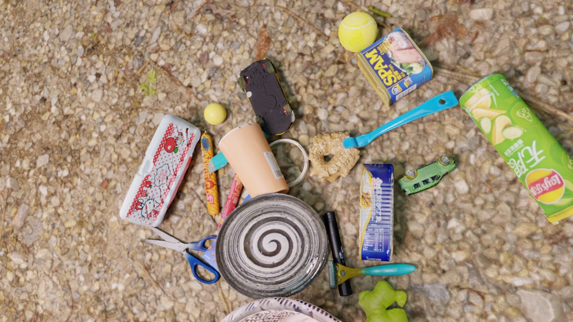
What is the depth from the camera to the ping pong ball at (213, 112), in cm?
75.3
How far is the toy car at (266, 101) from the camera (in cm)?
72.7
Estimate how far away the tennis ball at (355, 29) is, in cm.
68.6
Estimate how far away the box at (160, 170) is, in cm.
73.6
